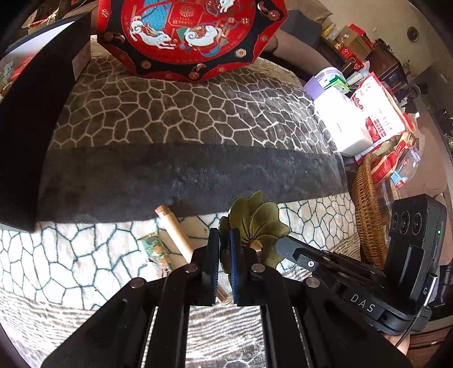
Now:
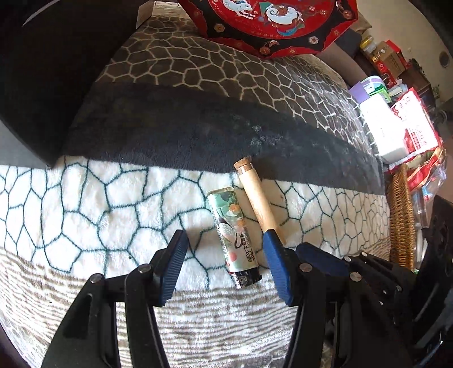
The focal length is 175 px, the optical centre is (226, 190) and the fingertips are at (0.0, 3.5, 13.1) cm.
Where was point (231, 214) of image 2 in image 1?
[155, 255]
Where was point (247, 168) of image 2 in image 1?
[165, 213]
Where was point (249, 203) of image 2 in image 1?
[172, 241]
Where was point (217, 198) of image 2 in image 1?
[143, 243]
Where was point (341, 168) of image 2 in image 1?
[281, 182]
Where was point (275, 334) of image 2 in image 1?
[221, 342]
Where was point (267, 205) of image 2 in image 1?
[185, 242]
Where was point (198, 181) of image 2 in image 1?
[130, 229]
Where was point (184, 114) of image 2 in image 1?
[114, 173]
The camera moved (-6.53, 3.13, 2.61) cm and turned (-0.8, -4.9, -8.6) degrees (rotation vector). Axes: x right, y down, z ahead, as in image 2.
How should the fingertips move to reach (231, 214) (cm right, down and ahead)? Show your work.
Match in image 1: (155, 255)
Lens distortion: too large to triangulate
Estimated depth ≈ 12.8 cm
Right of the camera = (x - centre x) * depth / focal length = (231 - 226) * 12.8 / 175 = 0.4 cm
Down from the camera = (y - centre y) * depth / focal length = (214 - 190) * 12.8 / 175 = 1.8 cm
From the fingertips = (right, down, depth) - fingertips = (0.4, 1.8, 12.8) - (0.0, 3.5, 13.1) = (0.4, -1.7, -0.3) cm
Would the fingertips close on that exact spot? maybe
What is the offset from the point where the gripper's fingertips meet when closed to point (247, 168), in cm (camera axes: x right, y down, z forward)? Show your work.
Match in image 1: (165, 213)
Lens distortion: small
With the camera's turn undone = (165, 213) rotated by (0.8, 4.9, 8.6) degrees = (179, 202)
Parallax in x = 179 - 247 = -68 px
Pixels from centre = 179 - 226 = -47 px
Depth = (focal length * move right - pixels from centre * move ahead) / parallax = (175 * (-6.53) - (-47) * 2.61) / (-68) = (-1142.75 - (-122.67)) / (-68) = -1020.08 / (-68) = 15.0 cm
Right of the camera = (x - centre x) * depth / focal length = (247 - 226) * 15.0 / 175 = 1.8 cm
Down from the camera = (y - centre y) * depth / focal length = (168 - 190) * 15.0 / 175 = -1.9 cm
From the fingertips = (right, down, depth) - fingertips = (1.8, -1.9, 15.0) - (0.0, 3.5, 13.1) = (1.8, -5.4, 1.9) cm
Would the fingertips close on that exact spot? no
